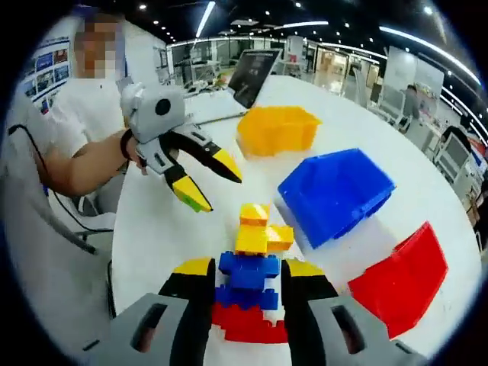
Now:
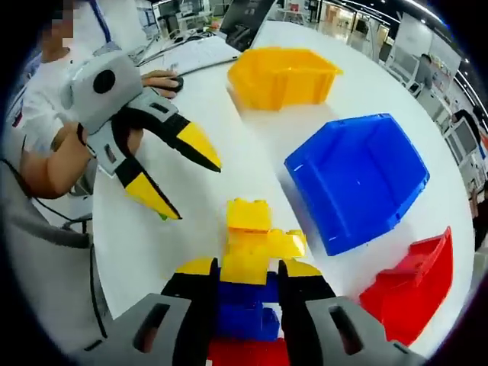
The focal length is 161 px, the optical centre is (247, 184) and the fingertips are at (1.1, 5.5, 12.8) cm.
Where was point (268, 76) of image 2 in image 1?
[267, 128]
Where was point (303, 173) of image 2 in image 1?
[291, 195]
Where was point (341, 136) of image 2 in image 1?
[316, 167]
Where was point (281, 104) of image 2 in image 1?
[276, 150]
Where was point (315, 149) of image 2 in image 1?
[298, 178]
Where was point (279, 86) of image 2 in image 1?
[275, 136]
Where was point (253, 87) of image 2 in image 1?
[255, 137]
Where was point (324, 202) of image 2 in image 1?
[307, 214]
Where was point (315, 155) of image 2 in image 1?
[299, 182]
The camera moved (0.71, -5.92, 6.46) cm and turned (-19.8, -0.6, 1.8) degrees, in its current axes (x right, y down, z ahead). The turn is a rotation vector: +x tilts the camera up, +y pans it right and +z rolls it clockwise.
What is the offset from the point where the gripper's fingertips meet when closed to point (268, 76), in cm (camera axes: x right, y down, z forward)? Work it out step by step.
Same point in image 1: (267, 128)
Lens distortion: too large to triangulate
Depth ≈ 18.7 cm
Right of the camera ≈ 2.9 cm
Down from the camera ≈ -15.1 cm
Offset = (right, down, depth) − fingertips = (2.9, -15.1, 18.7) − (1.1, 5.5, 12.8) = (1.8, -20.6, 5.9) cm
Would closing now pinch that exact spot? no
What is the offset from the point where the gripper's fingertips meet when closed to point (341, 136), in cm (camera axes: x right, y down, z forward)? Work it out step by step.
Same point in image 1: (316, 167)
Lens distortion: too large to triangulate
Depth ≈ 15.0 cm
Right of the camera ≈ 10.2 cm
Down from the camera ≈ -5.3 cm
Offset = (right, down, depth) − fingertips = (10.2, -5.3, 15.0) − (1.1, 5.5, 12.8) = (9.1, -10.8, 2.2) cm
Would closing now pinch that exact spot? no
